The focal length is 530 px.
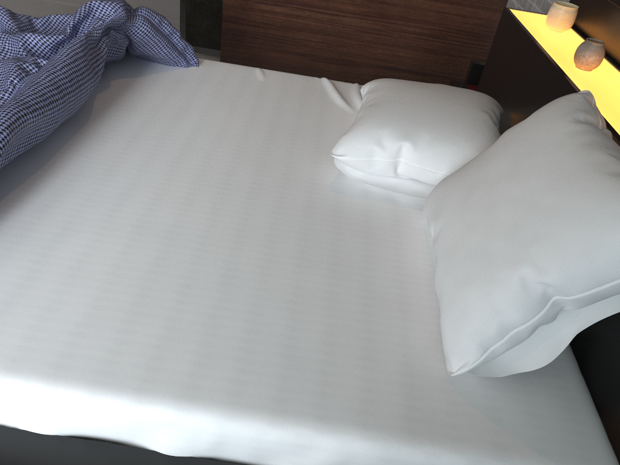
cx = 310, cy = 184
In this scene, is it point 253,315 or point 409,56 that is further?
point 409,56

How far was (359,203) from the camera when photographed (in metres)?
1.36

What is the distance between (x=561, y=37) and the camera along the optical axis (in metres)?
1.69

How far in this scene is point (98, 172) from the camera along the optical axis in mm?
1310

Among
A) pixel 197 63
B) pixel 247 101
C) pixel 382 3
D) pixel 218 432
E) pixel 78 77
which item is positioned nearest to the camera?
pixel 218 432

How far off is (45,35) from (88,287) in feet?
2.88

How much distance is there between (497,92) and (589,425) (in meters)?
1.21

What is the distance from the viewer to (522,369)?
93cm

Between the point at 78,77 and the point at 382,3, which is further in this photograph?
the point at 382,3

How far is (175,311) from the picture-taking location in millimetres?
979

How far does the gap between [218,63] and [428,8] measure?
141cm

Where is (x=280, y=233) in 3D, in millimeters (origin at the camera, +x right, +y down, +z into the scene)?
(-68, 110, 1210)

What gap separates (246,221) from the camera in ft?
4.03

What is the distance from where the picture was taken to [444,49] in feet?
9.82

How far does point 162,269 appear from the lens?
1063 mm

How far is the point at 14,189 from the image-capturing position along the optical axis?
121 cm

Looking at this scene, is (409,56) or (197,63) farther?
(409,56)

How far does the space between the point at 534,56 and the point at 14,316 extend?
4.84 feet

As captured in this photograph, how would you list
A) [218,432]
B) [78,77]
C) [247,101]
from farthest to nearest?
[247,101] > [78,77] > [218,432]

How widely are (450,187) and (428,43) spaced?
202cm

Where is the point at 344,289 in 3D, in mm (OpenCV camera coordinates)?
(70, 213, 1087)

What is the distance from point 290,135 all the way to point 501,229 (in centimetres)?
81

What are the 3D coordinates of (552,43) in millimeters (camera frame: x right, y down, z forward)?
(734, -428, 1619)
